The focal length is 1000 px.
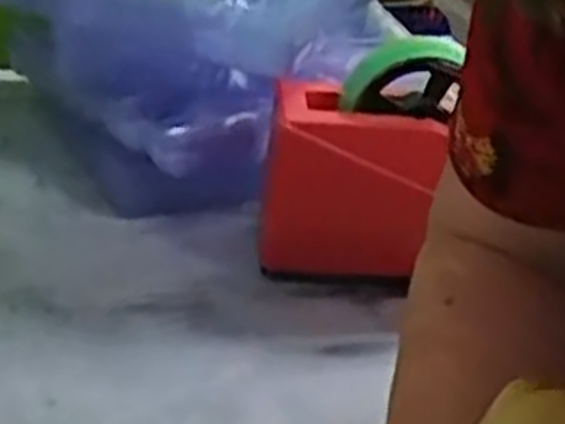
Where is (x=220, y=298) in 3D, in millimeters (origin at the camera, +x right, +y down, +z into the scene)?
(-35, 48, 559)

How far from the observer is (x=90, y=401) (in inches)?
18.40

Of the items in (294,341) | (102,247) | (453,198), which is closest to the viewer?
(453,198)

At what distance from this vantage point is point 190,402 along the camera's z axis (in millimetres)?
474

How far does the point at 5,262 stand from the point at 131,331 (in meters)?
0.098

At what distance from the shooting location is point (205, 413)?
469 mm

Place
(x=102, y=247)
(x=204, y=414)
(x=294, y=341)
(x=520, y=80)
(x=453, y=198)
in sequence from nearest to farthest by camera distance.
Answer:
(x=520, y=80) < (x=453, y=198) < (x=204, y=414) < (x=294, y=341) < (x=102, y=247)

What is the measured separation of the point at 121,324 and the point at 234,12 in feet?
0.643

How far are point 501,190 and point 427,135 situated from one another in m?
0.211

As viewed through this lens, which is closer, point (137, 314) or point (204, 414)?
point (204, 414)

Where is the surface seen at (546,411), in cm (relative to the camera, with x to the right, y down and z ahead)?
(5.8, 4.4, 22.5)

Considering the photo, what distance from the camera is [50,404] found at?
462mm

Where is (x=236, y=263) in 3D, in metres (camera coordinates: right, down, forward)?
(-0.027, 0.030, 0.583)

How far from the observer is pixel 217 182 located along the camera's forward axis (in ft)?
1.981

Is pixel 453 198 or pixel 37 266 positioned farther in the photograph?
pixel 37 266

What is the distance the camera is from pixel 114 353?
50.5cm

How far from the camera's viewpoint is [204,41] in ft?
1.821

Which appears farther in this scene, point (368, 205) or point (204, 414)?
point (368, 205)

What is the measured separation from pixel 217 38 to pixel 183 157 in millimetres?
73

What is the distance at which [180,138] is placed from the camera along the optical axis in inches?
23.29

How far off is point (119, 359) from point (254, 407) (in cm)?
7.6

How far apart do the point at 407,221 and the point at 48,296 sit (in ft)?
0.680

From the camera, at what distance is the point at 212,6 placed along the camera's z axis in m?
0.576
